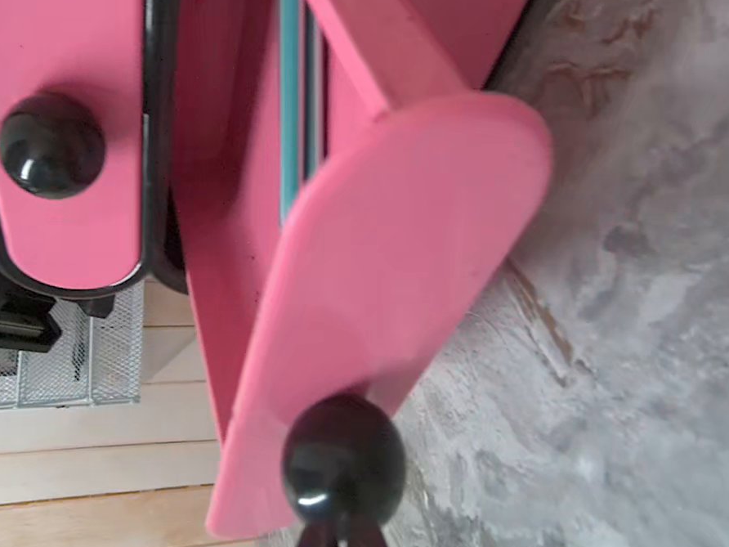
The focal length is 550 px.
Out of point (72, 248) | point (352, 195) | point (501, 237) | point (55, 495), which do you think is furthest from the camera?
point (55, 495)

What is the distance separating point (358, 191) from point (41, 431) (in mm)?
693

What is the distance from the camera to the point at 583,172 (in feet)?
0.549

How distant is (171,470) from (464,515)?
1.769 feet

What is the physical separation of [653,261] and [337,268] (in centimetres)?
9.4

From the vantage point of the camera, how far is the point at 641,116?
0.147m

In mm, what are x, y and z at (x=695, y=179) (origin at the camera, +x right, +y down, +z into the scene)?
(79, -22, 134)

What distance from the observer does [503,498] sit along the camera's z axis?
0.209 m

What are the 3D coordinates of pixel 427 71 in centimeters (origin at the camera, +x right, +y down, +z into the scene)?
(1.0, -3.1, 8.7)

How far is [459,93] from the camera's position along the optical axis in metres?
0.084

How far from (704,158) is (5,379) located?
622 millimetres

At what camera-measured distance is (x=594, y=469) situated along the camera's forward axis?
16.7cm

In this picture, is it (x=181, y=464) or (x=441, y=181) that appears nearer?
(x=441, y=181)

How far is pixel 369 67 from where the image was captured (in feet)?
0.274

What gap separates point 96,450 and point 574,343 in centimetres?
64.0

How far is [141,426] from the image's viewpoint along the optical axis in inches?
26.54

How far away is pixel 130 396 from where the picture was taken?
0.569 metres

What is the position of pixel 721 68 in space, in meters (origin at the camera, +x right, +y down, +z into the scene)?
(0.082, -0.045, 0.127)

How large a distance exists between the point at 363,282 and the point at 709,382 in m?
0.089

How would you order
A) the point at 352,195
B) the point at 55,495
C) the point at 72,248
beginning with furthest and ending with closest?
the point at 55,495 → the point at 72,248 → the point at 352,195

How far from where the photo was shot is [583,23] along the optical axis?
16.6 cm

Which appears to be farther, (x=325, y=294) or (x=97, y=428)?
(x=97, y=428)

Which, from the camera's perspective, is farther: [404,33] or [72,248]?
[72,248]
